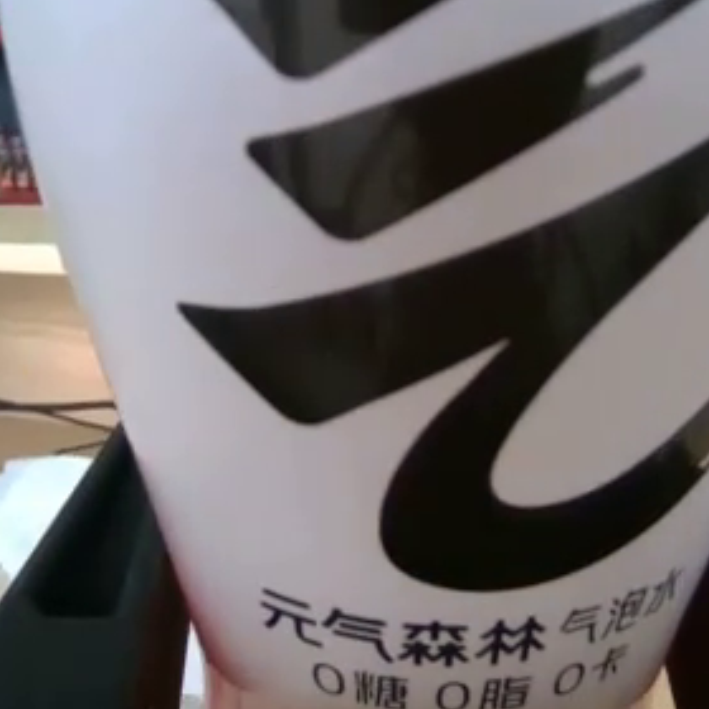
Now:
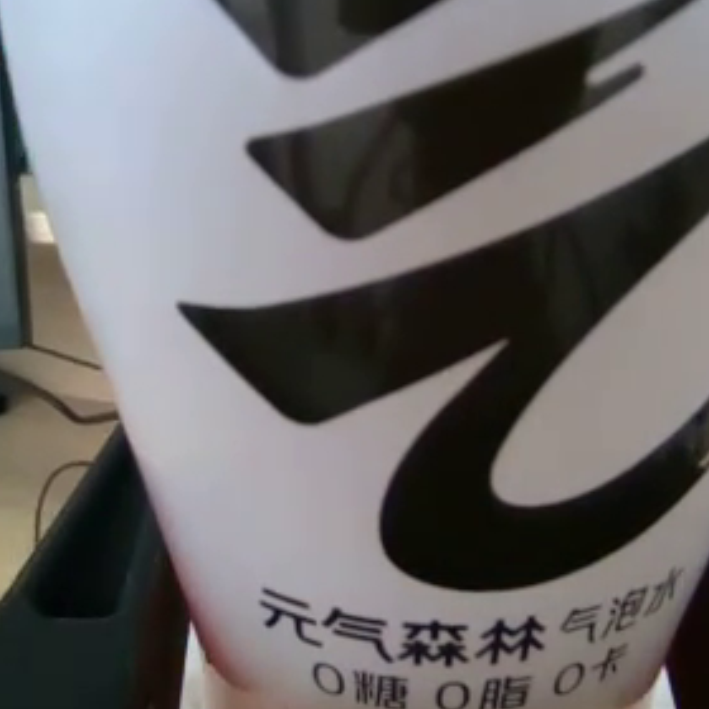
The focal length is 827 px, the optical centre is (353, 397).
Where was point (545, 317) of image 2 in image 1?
on the gripper
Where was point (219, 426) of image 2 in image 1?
on the gripper
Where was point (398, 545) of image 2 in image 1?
on the gripper
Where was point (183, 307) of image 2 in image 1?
on the gripper
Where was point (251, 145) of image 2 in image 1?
on the gripper
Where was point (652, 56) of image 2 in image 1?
on the gripper
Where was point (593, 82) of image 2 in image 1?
on the gripper
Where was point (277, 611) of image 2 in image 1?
on the gripper
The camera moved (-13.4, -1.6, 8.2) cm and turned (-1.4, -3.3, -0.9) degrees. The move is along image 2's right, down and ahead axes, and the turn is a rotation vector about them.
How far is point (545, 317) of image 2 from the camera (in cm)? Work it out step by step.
Match in image 1: it moves with the camera, so can't triangulate
Depth ≈ 5.4 cm
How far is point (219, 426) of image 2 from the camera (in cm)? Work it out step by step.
Match in image 1: it moves with the camera, so can't triangulate
Depth ≈ 6.3 cm
